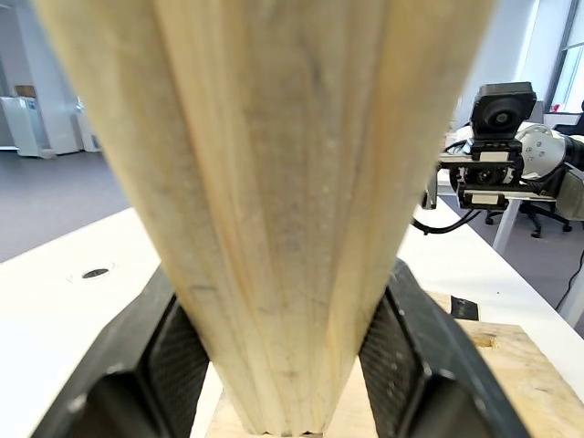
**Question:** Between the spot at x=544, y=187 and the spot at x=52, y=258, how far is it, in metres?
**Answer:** approx. 0.662 metres

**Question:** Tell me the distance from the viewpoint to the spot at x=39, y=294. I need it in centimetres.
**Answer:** approx. 34.4 centimetres

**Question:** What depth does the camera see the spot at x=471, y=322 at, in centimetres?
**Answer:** approx. 26.6 centimetres

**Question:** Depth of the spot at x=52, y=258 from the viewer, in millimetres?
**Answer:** approx. 418 millimetres

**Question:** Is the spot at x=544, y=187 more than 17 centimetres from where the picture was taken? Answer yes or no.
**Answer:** yes

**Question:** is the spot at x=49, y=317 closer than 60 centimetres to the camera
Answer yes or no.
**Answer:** yes

